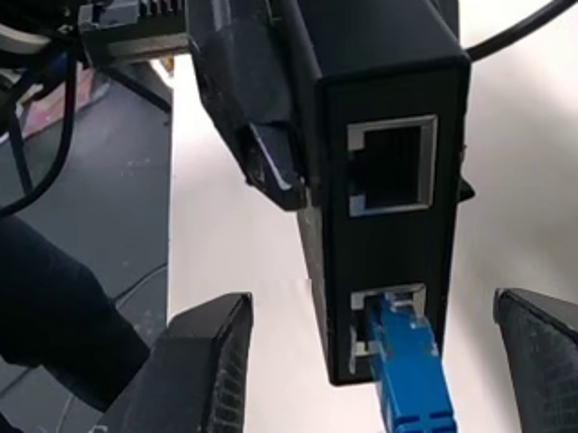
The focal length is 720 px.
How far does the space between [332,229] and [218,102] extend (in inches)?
1.22

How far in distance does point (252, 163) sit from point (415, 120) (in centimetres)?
3.0

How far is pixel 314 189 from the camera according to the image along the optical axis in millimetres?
108

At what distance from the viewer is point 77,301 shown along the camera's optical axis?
35.40 inches

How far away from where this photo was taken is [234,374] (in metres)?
0.087

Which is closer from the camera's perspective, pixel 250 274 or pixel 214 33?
pixel 214 33

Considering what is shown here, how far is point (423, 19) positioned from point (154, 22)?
3.00 inches

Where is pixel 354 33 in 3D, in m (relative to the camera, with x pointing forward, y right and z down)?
(0.102, 0.009, -0.026)

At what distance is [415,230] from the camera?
109 mm

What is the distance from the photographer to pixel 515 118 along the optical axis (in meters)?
0.295

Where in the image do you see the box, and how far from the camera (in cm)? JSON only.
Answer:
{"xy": [374, 149], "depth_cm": 10.1}

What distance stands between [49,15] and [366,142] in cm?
20.1

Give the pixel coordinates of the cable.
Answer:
(419, 412)

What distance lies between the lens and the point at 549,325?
3.34 inches

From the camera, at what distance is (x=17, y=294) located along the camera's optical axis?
32.79 inches

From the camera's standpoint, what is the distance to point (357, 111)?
3.81 inches

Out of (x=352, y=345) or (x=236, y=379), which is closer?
(x=236, y=379)

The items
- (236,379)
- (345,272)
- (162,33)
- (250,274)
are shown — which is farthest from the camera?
(250,274)

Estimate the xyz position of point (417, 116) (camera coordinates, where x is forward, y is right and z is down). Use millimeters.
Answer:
(99, 18, -14)
